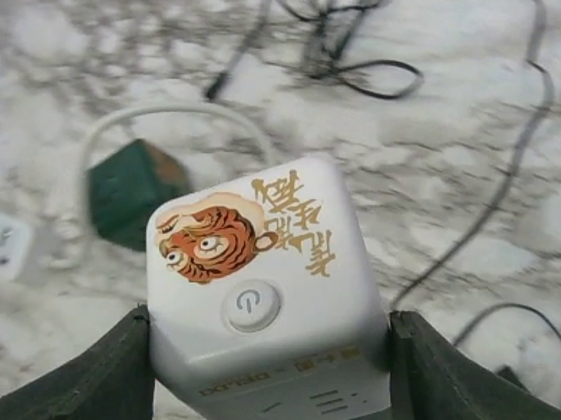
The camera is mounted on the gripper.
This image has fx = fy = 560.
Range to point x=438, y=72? 38.0 centimetres
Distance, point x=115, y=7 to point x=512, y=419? 54.0 centimetres
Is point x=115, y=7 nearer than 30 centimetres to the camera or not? no
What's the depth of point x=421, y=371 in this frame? 11.1 centimetres
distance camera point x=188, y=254 14.4 centimetres
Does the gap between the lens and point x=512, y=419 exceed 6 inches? no
